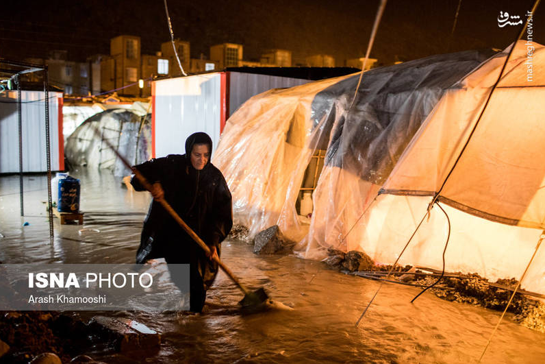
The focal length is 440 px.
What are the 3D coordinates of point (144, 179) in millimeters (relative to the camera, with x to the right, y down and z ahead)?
(-1029, -17, 3564)

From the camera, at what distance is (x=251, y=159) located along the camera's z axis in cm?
763

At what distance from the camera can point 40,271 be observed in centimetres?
530

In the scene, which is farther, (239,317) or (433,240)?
(433,240)

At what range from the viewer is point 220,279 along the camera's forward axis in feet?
17.4

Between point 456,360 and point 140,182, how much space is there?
9.51 feet

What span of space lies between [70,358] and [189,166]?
1.80 meters

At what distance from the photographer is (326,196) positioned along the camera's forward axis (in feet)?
20.8

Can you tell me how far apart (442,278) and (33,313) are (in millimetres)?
4186

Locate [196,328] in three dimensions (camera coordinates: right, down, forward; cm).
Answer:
(-66, 127, 387)

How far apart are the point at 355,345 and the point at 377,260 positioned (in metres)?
2.22

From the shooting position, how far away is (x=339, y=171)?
627cm

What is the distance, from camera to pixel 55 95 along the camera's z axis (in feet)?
55.4

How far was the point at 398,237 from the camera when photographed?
5546mm

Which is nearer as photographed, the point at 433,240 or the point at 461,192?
the point at 461,192

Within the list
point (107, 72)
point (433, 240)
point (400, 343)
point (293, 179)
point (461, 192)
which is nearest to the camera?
point (400, 343)

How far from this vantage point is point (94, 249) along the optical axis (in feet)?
21.2

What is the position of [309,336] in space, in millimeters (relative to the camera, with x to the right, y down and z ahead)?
(322, 1327, 3833)

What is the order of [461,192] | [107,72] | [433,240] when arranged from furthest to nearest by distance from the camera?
[107,72] > [433,240] > [461,192]

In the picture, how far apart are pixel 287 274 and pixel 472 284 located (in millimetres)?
2115

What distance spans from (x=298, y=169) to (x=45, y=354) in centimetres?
461

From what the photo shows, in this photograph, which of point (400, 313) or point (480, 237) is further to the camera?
point (480, 237)

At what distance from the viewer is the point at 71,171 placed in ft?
63.1
